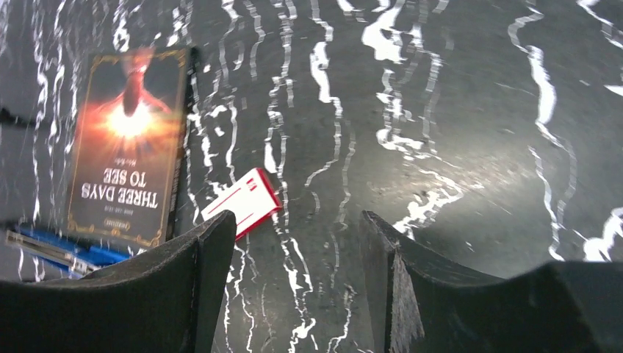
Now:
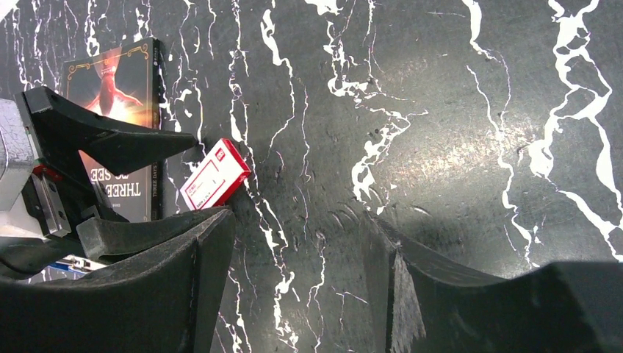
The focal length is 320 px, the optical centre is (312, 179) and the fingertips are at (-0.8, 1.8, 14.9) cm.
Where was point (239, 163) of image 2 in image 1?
[271, 197]
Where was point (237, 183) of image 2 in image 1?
[265, 217]
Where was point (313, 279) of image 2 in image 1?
[335, 330]
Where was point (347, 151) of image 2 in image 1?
[389, 207]
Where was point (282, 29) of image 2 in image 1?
[335, 65]
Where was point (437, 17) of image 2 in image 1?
[505, 90]
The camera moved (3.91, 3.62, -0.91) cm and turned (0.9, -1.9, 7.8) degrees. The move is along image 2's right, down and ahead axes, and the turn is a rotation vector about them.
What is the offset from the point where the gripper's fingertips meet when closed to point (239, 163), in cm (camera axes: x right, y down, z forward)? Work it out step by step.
Same point in image 1: (271, 197)
Lens distortion: small
Without the rotation = (271, 197) rotated by (-0.9, 1.9, -7.8) degrees = (285, 207)
Parallax in x = 285 - 239 = 46 px
Pixels from centre = 285 - 312 = -27 px
Depth = (focal length * move right - pixels from centre * move ahead) / parallax = (320 * 3.91 - (-27) * (-0.91)) / 46 = (1251.2 - 24.57) / 46 = 1226.63 / 46 = 26.7 cm
Right of the camera = (x - centre x) * depth / focal length = (239 - 312) * 26.7 / 320 = -6.1 cm
Down from the camera = (y - centre y) * depth / focal length = (163 - 179) * 26.7 / 320 = -1.3 cm
From the fingertips = (right, down, depth) - fingertips = (-6.1, -1.3, 26.7) - (-0.8, 1.8, 14.9) = (-5.3, -3.1, 11.8) cm
Would the fingertips close on that exact spot? no
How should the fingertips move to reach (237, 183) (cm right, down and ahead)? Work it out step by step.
Same point in image 1: (265, 217)
Lens distortion: small
Without the rotation = (265, 217) rotated by (-0.9, 1.9, -7.8) degrees = (282, 227)
Parallax in x = 282 - 237 = 45 px
Pixels from centre = 282 - 312 = -30 px
Depth = (focal length * move right - pixels from centre * move ahead) / parallax = (320 * 3.91 - (-30) * (-0.91)) / 45 = (1251.2 - 27.3) / 45 = 1223.9 / 45 = 27.2 cm
Right of the camera = (x - centre x) * depth / focal length = (237 - 312) * 27.2 / 320 = -6.4 cm
Down from the camera = (y - centre y) * depth / focal length = (183 - 179) * 27.2 / 320 = 0.3 cm
From the fingertips = (right, down, depth) - fingertips = (-6.4, 0.3, 27.2) - (-0.8, 1.8, 14.9) = (-5.6, -1.5, 12.3) cm
Would the fingertips close on that exact spot? no
